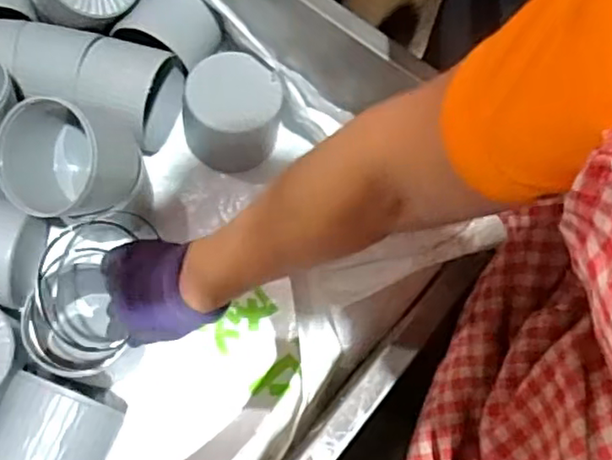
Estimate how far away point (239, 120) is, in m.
0.646
